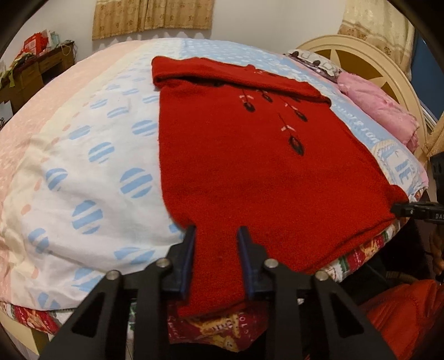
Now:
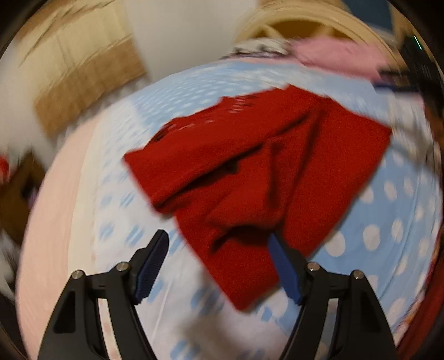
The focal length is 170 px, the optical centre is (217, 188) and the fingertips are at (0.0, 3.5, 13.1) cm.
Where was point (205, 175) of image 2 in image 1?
[197, 78]
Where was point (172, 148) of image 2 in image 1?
[189, 62]
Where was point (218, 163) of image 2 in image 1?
[210, 75]
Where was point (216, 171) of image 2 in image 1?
[206, 81]
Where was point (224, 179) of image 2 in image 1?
[208, 87]
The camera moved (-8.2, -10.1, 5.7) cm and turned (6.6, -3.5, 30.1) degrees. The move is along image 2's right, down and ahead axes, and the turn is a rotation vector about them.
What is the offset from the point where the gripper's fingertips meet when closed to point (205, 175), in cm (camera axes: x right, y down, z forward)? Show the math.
Match in image 1: (197, 78)
Lens distortion: too large to triangulate
Depth: about 20.0 cm
Right of the camera = (x - centre x) * depth / focal length = (205 - 217) * 20.0 / 170 = -1.4 cm
Down from the camera = (y - centre y) * depth / focal length = (175 - 188) * 20.0 / 170 = -1.5 cm
Offset = (right, down, depth) - fingertips = (-1.4, -1.5, 20.0) - (0.0, 3.5, 13.1) = (-1.4, -5.0, 6.9) cm
Between the fingers? no
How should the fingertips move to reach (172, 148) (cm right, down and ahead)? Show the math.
Match in image 1: (189, 62)
Lens distortion: too large to triangulate
Depth: about 23.6 cm
Right of the camera: about -6.5 cm
Down from the camera: about -5.9 cm
Offset = (right, down, depth) - fingertips = (-6.5, -5.9, 23.6) - (0.0, 3.5, 13.1) = (-6.5, -9.4, 10.5) cm
Between the fingers? no
